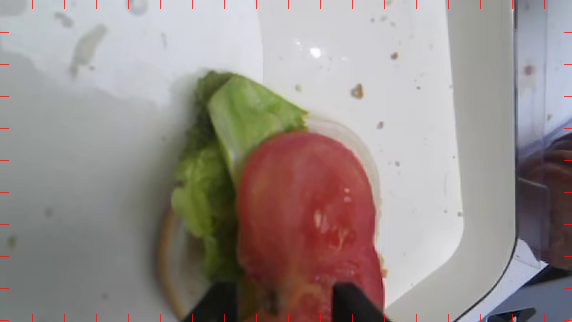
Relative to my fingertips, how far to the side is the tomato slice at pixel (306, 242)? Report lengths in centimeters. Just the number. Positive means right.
0.5
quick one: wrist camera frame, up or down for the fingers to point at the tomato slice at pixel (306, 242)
up
